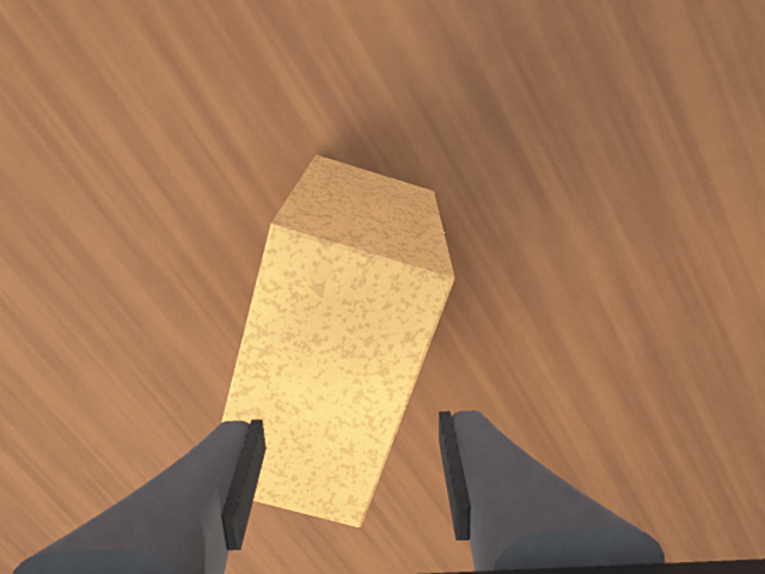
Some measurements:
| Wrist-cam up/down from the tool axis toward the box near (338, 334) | up |
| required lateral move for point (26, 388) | left |
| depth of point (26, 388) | 237 mm |
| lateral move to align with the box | left 3 mm |
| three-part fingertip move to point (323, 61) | left 10 mm, up 65 mm and forward 99 mm |
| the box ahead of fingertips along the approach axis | 19 mm |
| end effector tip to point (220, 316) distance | 115 mm |
